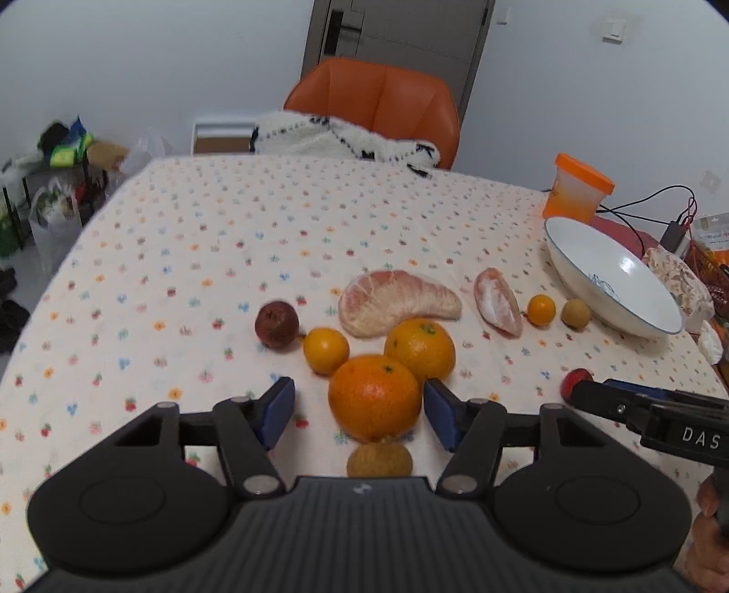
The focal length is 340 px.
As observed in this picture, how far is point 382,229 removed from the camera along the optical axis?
1.013 feet

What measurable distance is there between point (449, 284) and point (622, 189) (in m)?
0.98

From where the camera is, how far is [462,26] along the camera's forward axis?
1204 millimetres

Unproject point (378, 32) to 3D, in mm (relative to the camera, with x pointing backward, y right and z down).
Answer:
(-1182, 77, -1244)

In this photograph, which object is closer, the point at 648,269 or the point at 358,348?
the point at 358,348

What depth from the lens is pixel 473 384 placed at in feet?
0.62

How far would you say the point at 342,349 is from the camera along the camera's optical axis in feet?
0.56

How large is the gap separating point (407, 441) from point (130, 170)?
1518 millimetres

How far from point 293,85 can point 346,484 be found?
1642mm

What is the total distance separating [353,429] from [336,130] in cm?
76.0

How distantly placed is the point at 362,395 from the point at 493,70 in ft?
5.74

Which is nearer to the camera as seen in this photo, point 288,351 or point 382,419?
point 382,419

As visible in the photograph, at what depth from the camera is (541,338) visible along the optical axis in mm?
233

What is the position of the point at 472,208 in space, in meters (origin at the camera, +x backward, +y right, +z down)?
(-0.403, 0.140, -0.123)

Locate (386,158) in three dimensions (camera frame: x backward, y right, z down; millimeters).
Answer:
(-762, 60, -352)

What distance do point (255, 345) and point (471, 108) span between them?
177.6 cm

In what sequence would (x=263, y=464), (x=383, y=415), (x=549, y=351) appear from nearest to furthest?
(x=263, y=464), (x=383, y=415), (x=549, y=351)

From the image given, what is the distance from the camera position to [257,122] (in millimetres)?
734

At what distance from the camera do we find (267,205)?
1.004 ft

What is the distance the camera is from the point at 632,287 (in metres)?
0.32

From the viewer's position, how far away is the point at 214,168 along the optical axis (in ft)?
1.19

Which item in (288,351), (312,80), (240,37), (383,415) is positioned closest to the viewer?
(383,415)

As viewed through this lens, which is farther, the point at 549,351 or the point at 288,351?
the point at 549,351
